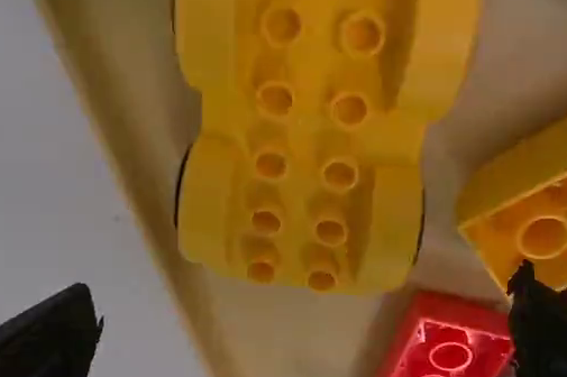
To line the gripper up with the tan tray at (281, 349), it needs to move 0.8 cm left.
The gap from the gripper tips to the red block at (453, 347) is around 7.0 cm.
The hand-frame displacement from the fingertips to the orange-yellow block at (328, 8) is 0.5 cm right, 5.9 cm up and 2.3 cm forward.
Depth-wise, along the approach, the tan tray lies in front of the fingers by 4.7 cm.
